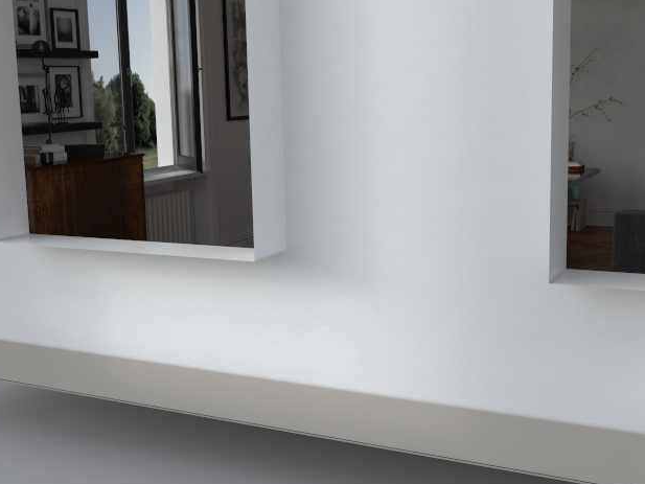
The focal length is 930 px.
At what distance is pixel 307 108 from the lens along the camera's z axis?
4202 mm

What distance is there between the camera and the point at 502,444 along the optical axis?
406 centimetres

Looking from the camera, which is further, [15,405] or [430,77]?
[15,405]

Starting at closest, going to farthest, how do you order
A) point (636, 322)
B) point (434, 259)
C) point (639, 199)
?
point (636, 322), point (434, 259), point (639, 199)

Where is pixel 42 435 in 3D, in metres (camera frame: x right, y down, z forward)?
(-1.70, 1.18, 5.54)

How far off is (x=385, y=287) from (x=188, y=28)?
4.31 metres

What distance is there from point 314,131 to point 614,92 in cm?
688

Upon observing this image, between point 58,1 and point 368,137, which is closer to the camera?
point 368,137

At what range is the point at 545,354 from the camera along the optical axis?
391cm

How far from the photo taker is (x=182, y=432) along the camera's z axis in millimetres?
5569

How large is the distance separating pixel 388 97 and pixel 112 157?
9.24 feet

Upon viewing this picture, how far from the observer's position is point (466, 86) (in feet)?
12.7

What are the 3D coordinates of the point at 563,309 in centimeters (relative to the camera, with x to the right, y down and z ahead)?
(98, 28, 384)

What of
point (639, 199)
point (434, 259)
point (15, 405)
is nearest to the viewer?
point (434, 259)

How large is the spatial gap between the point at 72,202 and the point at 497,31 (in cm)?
317

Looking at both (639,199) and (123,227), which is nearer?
(123,227)

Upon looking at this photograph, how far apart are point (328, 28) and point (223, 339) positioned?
5.27ft

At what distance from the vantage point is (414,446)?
424 cm

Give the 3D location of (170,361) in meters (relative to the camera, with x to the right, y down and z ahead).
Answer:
(-0.79, 0.62, 4.78)

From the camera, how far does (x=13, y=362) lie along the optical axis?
5.30m

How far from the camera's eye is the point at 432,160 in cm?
399

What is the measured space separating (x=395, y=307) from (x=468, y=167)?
711 mm

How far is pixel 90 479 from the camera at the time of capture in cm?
491
